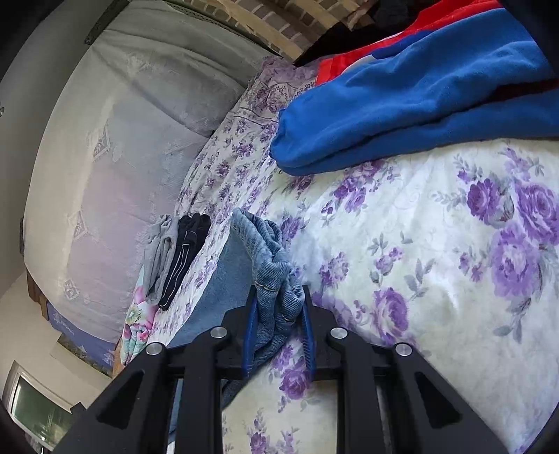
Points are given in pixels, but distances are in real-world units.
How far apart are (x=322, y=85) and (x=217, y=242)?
328mm

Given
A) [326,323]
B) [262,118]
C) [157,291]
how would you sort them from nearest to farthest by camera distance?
[326,323] → [157,291] → [262,118]

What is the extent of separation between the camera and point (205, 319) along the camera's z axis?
207 mm

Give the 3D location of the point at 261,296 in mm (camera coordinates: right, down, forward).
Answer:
(-10, 29, 105)

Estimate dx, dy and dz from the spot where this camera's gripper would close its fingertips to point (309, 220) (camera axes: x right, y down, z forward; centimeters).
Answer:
(1.9, -4.9, 2.5)

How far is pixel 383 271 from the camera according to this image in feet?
0.259

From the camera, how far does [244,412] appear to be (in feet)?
0.332

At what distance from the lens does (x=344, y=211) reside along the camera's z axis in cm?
12.2

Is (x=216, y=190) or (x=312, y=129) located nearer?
(x=312, y=129)

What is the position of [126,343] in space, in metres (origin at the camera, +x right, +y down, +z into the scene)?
(-0.644, 0.438, 0.645)

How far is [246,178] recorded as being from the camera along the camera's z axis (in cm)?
50.8

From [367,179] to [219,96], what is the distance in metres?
0.825

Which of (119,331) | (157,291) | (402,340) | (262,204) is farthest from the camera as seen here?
(119,331)

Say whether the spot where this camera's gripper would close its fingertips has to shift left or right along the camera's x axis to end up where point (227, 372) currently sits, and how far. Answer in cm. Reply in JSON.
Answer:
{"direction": "left", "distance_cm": 2.1}

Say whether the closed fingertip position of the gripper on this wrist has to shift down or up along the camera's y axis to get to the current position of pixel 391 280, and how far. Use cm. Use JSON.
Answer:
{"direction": "up", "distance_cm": 2.0}

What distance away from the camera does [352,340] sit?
71mm

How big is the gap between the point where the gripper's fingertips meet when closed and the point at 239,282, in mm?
74

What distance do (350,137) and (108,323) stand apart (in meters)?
1.586

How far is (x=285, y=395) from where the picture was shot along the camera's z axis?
0.086m

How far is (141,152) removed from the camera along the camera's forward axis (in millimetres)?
703

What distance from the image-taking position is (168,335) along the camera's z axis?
1.374 ft

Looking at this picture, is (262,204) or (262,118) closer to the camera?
(262,204)

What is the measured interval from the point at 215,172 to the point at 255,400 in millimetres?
703

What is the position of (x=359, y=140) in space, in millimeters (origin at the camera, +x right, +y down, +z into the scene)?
(50, -62, 120)

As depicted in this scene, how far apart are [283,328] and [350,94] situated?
190 millimetres

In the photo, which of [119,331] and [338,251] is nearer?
[338,251]

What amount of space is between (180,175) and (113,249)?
550 mm
